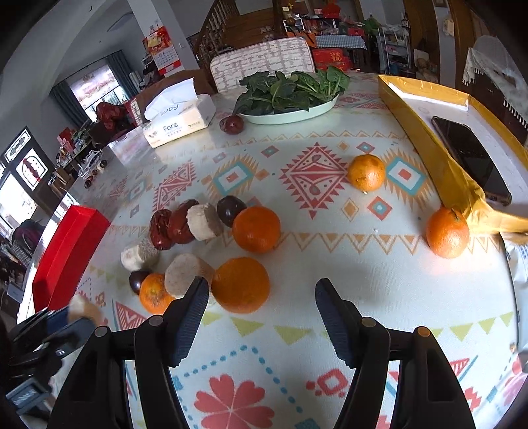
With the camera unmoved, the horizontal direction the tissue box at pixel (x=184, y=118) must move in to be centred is right.
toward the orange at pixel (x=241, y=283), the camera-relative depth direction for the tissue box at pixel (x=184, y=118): closer
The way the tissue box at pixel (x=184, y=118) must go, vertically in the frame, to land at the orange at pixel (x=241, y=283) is down.
